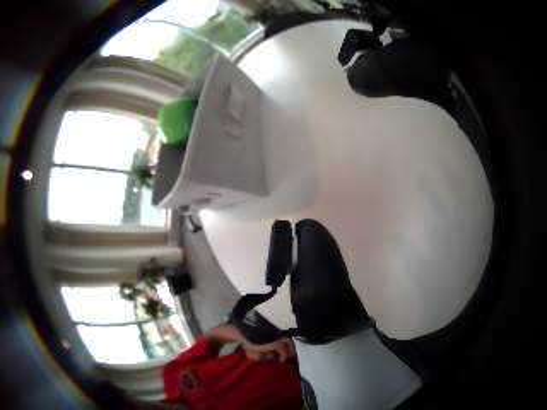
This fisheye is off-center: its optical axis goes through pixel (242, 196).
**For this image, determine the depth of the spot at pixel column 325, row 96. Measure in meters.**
0.168 m.

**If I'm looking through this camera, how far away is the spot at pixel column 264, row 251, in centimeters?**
22.3 cm.

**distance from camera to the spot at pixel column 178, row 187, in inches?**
5.5 in.

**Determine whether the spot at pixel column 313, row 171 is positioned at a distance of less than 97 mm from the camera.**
No.

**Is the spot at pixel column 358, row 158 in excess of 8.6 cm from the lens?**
Yes.

